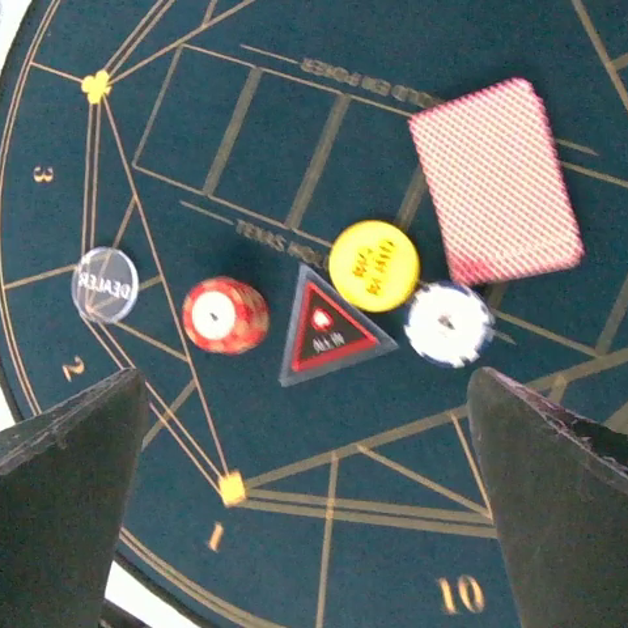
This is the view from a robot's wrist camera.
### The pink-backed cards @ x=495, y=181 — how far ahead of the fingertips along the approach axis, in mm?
approx. 163 millimetres

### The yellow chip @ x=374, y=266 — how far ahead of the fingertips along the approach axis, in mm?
approx. 147 millimetres

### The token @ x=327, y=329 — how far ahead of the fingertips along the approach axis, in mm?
approx. 121 millimetres

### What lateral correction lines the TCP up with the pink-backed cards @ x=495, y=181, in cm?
10.1 centimetres right

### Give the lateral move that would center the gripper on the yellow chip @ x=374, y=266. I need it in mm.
40 millimetres right

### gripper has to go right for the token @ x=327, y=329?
yep

